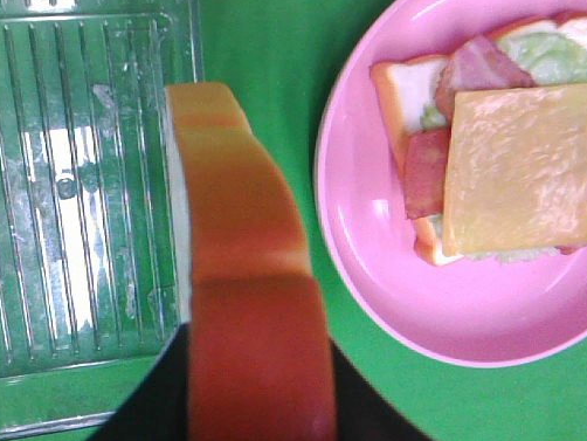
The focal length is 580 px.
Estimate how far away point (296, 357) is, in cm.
7.5
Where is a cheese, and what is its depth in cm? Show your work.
Location: (527, 149)
Opposite edges: (527, 89), (527, 248)
Span in pixels = 248 - 89 = 159 px
True span ≈ 7.9 cm
Distance = focal length × true span / span in pixels = 580 × 7.9 / 159 = 28.8 cm
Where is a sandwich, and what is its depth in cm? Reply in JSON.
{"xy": [504, 125], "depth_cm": 28.0}
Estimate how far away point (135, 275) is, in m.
0.296
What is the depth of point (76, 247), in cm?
28.9
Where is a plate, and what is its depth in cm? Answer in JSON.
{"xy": [481, 314], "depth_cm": 32.8}
